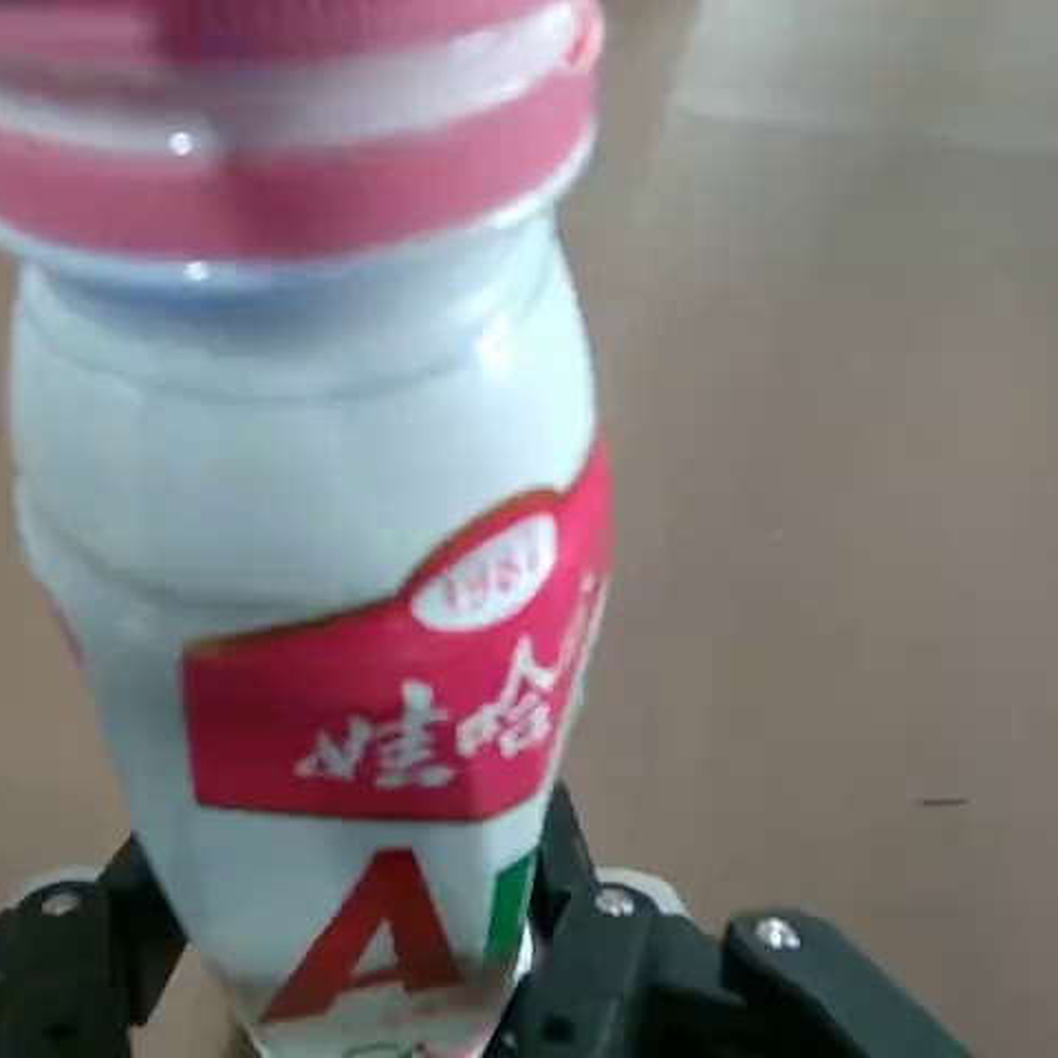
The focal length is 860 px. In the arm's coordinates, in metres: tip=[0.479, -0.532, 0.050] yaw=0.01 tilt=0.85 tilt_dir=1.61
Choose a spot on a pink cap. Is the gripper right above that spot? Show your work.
Pink cap: at (247, 113)
Where the gripper would land: (390, 910)
Offset right in the image ≈ 0.006 m (as if seen from straight overhead; perspective puts the point's pixel left of the landing spot)
Offset up in the image ≈ -0.018 m (as if seen from straight overhead; perspective puts the point's pixel above the landing spot)
Image right, in the arm's axes = (cos(yaw), sin(yaw)) = (cos(0.01), sin(0.01)) = (1.000, 0.010)
Image up, in the arm's axes = (-sin(yaw), cos(yaw)) = (-0.010, 1.000)
Move = offset right * image right + offset up * image up = 0.006 * (1.000, 0.010) + (-0.018) * (-0.010, 1.000) = (0.006, -0.018) m
Target = tip + move = (0.479, -0.532) + (0.006, -0.018) = (0.485, -0.550) m
Length of the move = sqrt(0.006^2 + (-0.018)^2) = 0.019 m
Lined up (within 0.02 m)? 0.019 < 0.02, so yes
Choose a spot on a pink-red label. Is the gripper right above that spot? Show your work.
Pink-red label: at (413, 706)
Where the gripper would land: (390, 910)
Offset right in the image ≈ 0.013 m
Offset up in the image ≈ -0.031 m (as if seen from straight overhead; perspective puts the point's pixel above the landing spot)
Image right, in the arm's axes = (cos(yaw), sin(yaw)) = (cos(0.01), sin(0.01)) = (1.000, 0.010)
Image up, in the arm's axes = (-sin(yaw), cos(yaw)) = (-0.010, 1.000)
Move = offset right * image right + offset up * image up = 0.013 * (1.000, 0.010) + (-0.031) * (-0.010, 1.000) = (0.013, -0.031) m
Target = tip + move = (0.479, -0.532) + (0.013, -0.031) = (0.492, -0.563) m
Length of the move = sqrt(0.013^2 + (-0.031)^2) = 0.034 m
Lined up (within 0.02 m)? 0.034 >= 0.02, so no
